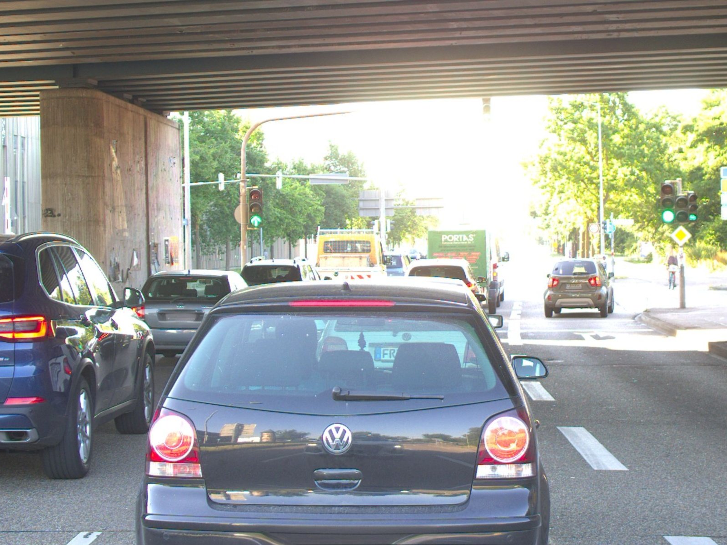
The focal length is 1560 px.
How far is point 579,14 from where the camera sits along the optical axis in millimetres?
23311

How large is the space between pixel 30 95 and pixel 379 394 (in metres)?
29.3

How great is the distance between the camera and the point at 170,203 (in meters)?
34.9

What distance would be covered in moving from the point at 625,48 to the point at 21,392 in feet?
65.8

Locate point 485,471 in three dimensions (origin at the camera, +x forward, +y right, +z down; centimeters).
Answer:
(570, 45, 72)

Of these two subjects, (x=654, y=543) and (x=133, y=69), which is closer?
(x=654, y=543)

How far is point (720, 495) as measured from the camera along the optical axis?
10558 mm

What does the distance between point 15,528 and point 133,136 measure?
23.0 meters

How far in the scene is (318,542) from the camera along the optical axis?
5489 millimetres

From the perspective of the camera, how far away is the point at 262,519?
218 inches

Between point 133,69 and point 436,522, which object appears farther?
point 133,69

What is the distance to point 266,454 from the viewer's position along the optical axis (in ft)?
18.5

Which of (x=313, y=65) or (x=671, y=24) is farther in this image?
(x=313, y=65)

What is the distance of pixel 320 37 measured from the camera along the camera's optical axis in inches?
1001

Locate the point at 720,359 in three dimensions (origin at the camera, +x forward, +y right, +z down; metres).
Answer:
(24.39, 5.60, 1.36)

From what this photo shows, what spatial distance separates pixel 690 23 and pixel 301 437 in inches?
785

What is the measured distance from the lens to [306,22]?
23.5 metres

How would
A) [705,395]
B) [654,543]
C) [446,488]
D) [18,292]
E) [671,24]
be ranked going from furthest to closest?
[671,24] → [705,395] → [18,292] → [654,543] → [446,488]

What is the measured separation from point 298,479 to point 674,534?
4.05 metres

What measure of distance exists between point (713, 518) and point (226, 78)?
22363mm

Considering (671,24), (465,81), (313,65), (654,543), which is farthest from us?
(465,81)

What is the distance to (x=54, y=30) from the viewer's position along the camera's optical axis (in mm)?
23485

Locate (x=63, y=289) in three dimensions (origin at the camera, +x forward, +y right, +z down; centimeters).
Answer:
(1067, -205, 11)
